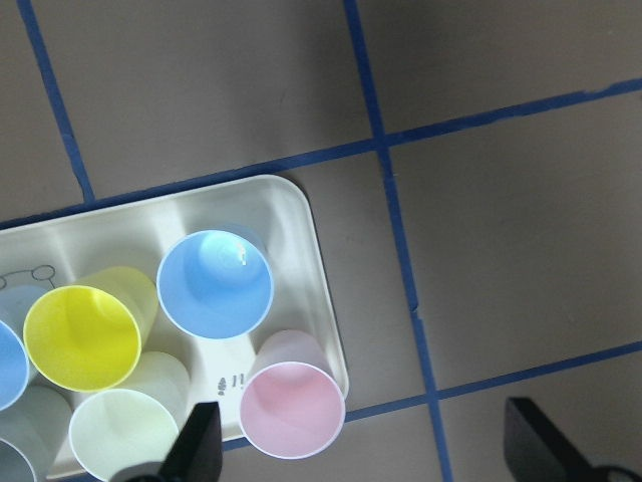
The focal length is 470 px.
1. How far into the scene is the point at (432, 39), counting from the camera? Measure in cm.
Roughly 36.7 centimetres
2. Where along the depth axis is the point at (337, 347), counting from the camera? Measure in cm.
Roughly 41.2 centimetres
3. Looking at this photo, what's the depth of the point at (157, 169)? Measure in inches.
Roughly 14.7 inches
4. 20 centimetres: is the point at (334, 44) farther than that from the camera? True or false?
True
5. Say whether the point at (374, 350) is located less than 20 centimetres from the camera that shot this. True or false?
False
